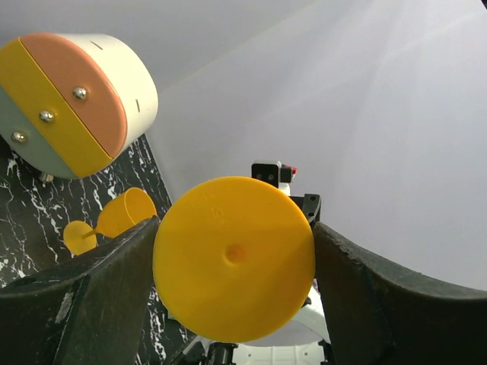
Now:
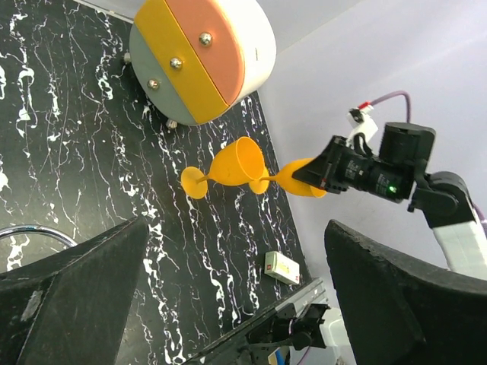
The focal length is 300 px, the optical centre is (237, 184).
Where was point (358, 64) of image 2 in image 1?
[236, 104]
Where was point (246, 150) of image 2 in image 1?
[136, 203]
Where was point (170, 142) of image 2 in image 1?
[46, 197]
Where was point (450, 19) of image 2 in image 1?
[303, 72]
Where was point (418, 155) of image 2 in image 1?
moved
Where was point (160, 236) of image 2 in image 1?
hidden
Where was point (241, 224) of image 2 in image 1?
hidden
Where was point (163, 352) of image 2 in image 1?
out of view
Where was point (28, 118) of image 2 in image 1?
out of view
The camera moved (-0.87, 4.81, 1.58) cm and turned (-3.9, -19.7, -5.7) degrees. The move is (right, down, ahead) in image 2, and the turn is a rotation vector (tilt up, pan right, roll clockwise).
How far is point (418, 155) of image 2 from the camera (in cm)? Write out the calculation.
Match in image 1: it moved, so can't triangulate
Depth ≈ 42.8 cm
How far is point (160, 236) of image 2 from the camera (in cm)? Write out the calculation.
Match in image 1: hidden, so can't triangulate
Depth ≈ 55.9 cm
